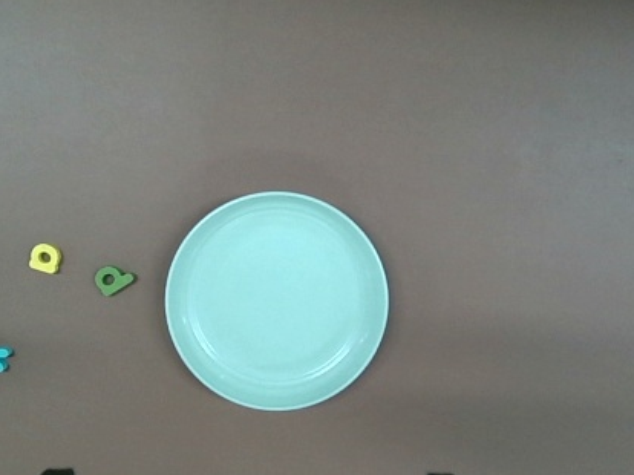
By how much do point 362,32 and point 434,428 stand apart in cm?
37.4

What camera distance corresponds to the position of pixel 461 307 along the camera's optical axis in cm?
56.1

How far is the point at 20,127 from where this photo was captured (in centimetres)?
52.5

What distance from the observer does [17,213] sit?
531 millimetres

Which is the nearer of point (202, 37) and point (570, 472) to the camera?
point (202, 37)

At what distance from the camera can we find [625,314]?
0.570 metres

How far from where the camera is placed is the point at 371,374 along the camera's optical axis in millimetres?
562

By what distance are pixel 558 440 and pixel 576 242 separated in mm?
194

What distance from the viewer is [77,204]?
1.750 feet

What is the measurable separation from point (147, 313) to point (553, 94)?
1.383 ft

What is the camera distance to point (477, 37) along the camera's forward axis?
0.540m

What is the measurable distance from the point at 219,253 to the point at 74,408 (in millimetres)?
207

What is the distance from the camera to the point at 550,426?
57.5 cm

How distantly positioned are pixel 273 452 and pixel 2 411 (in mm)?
264

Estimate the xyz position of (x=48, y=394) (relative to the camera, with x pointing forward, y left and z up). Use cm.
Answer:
(54.7, 25.7, -15.0)

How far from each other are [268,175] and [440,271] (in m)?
0.182

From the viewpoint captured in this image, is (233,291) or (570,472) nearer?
(233,291)

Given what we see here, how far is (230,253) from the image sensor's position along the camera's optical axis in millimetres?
542

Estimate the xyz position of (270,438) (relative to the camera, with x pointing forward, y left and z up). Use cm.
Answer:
(56.2, 4.5, -19.5)

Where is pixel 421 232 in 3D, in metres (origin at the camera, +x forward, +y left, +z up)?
(0.552, -0.096, 0.004)
